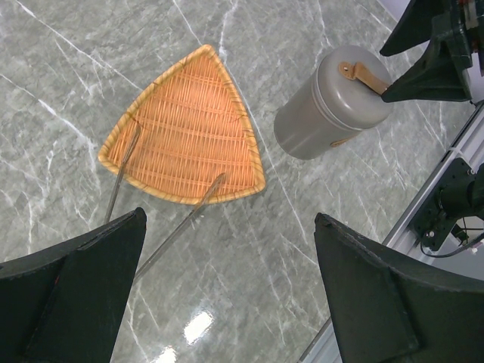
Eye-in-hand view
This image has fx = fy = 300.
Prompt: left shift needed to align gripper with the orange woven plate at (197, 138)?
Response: Yes.

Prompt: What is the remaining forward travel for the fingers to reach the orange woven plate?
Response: 10.4in.

